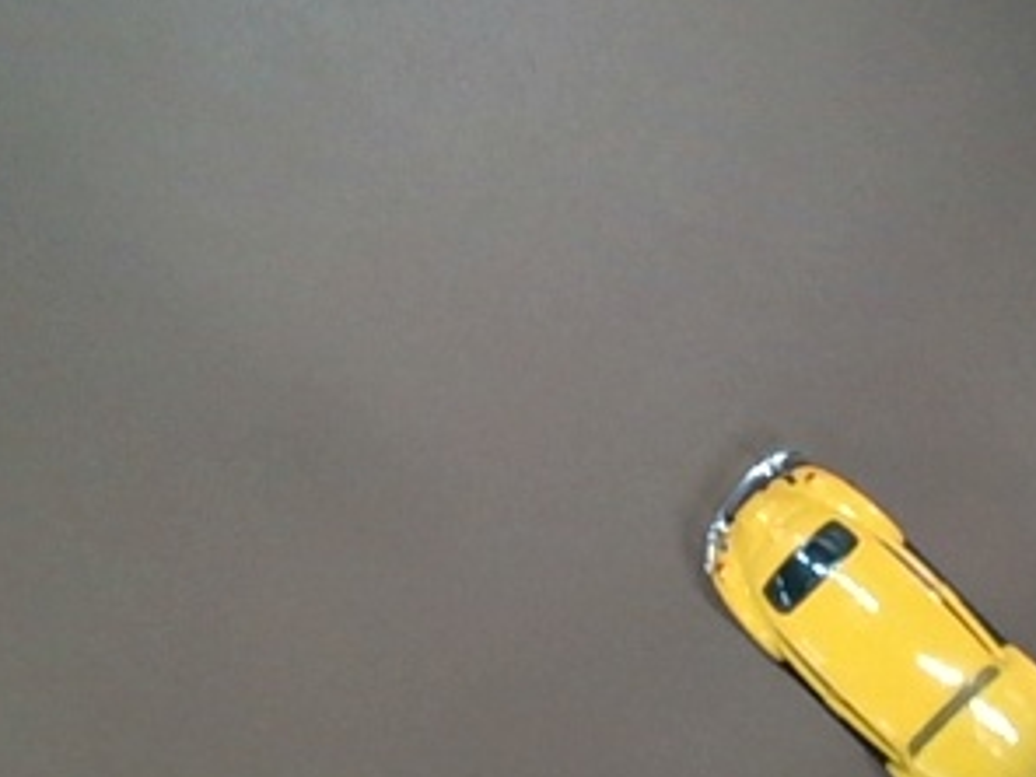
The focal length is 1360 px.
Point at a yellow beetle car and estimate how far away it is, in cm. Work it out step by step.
Location: (810, 565)
Endpoints: (823, 701), (941, 582)
Size in the image = sqrt((941 - 823)**2 + (701 - 582)**2) = 168 px
Actual size ~ 4.2 cm
Distance from the camera = focal length * actual size / size in the image = 1360 * 4.2 / 168 = 34.0 cm
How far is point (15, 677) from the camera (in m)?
0.362
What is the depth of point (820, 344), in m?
0.362
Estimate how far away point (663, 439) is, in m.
0.362
